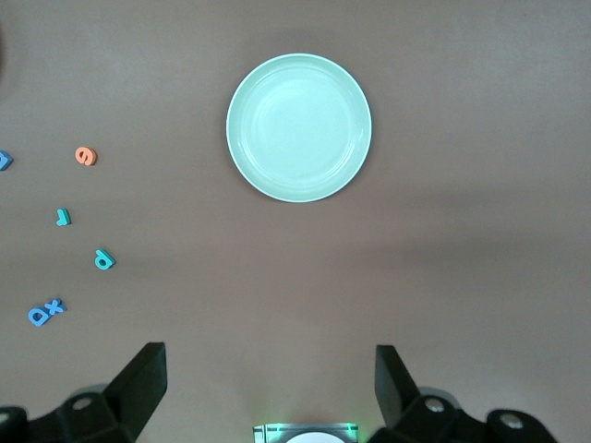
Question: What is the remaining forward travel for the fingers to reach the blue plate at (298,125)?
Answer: about 36.1 centimetres

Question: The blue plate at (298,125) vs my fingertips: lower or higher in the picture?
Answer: higher

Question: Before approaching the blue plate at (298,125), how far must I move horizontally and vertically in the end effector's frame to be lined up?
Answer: right by 1.5 centimetres, then up by 15.7 centimetres

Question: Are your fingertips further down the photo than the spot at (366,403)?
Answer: no

